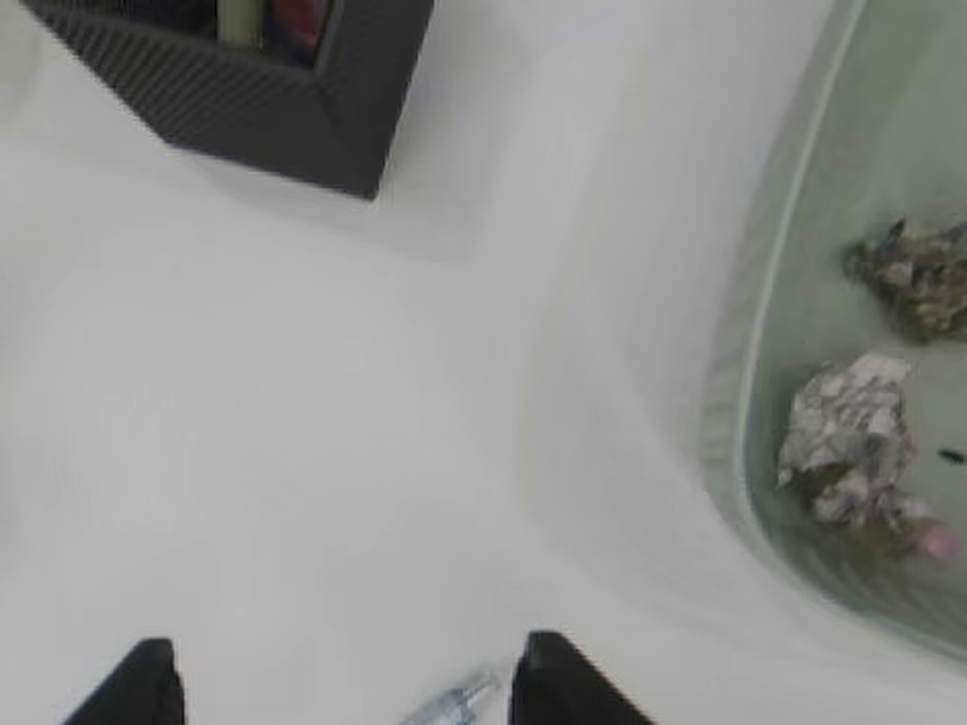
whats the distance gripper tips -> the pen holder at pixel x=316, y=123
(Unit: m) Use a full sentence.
The gap from the gripper tips to the pen holder at pixel x=316, y=123 is around 0.157 m.

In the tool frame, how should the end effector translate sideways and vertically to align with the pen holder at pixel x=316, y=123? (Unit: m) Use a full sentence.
The gripper should go 0.003 m to the left and 0.045 m up.

